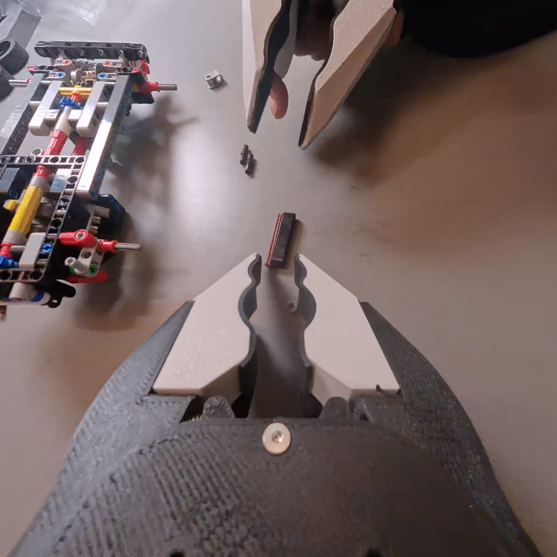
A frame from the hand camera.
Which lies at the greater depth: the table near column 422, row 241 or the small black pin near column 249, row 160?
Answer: The small black pin is further away.
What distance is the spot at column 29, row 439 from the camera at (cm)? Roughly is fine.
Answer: Close to 15cm.
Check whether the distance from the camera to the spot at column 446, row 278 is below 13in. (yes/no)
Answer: Yes.
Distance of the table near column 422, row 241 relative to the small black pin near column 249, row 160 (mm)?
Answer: 136mm
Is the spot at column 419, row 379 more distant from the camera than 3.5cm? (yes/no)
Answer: Yes.
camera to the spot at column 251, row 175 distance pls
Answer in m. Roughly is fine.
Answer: It's 0.18m away.
